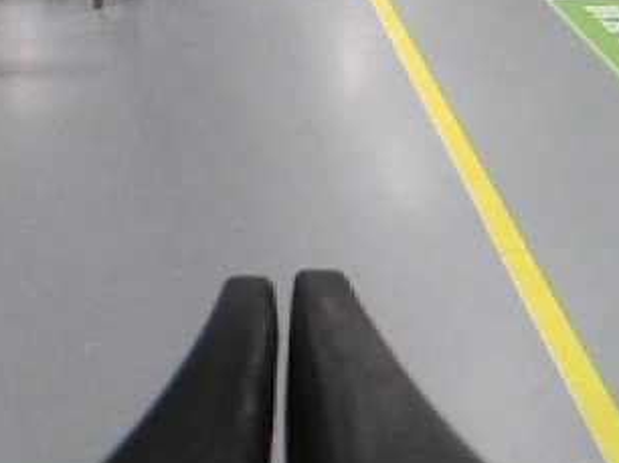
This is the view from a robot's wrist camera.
The depth at the surface at (21,423) is 1.42m.
Checking the surface at (146,360) against the surface at (460,87), the one with less depth is the surface at (146,360).
In the real scene, the surface at (146,360) and the surface at (154,233) are separated by 0.34m, point to point.
In camera coordinates, the surface at (33,318) has a depth of 1.61m.
Given the surface at (132,15) and the surface at (154,233), the farther one from the lens is the surface at (132,15).
